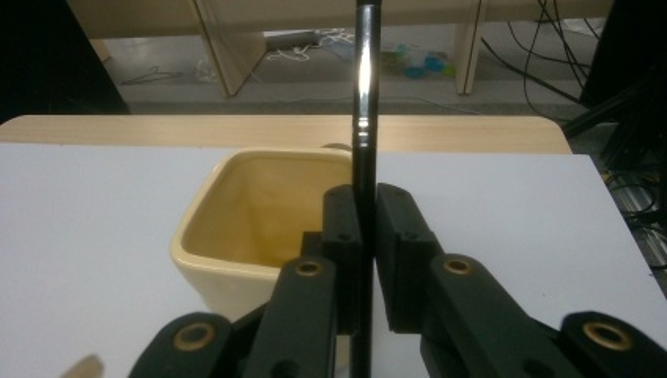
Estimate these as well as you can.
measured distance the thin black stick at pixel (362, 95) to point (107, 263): 11.6 in
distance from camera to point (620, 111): 41.3 in
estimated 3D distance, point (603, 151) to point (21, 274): 59.6 in
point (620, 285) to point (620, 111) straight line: 44.1 in
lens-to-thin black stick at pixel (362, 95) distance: 3.2 in
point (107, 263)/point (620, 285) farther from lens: point (107, 263)
